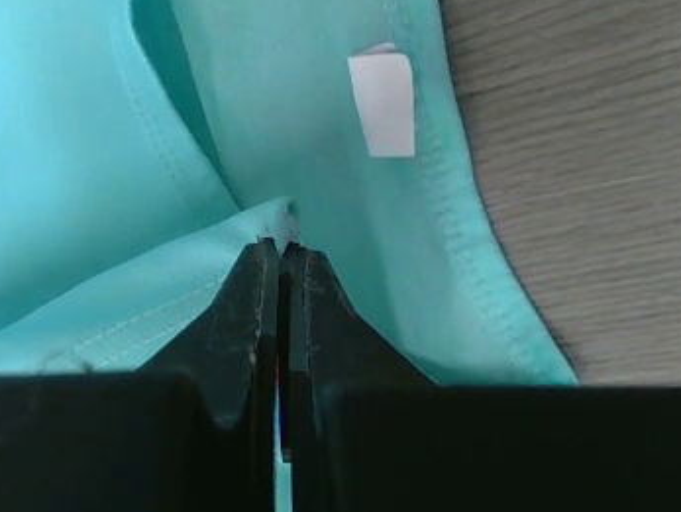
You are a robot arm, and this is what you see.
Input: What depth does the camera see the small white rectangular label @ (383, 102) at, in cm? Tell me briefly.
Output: Depth: 19.5 cm.
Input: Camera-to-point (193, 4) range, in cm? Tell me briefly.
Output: Depth: 20.3 cm.
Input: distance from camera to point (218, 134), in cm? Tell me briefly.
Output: About 21.5 cm from the camera.
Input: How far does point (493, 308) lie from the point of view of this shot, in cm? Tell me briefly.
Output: 21.1 cm.
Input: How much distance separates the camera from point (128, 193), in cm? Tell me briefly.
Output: I'd estimate 23.0 cm.
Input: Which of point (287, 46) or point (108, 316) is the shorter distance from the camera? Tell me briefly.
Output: Point (287, 46), it seems.
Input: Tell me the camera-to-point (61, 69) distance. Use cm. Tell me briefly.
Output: I'd estimate 22.2 cm.
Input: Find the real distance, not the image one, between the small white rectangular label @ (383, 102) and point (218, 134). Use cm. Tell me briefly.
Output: ~5.0 cm
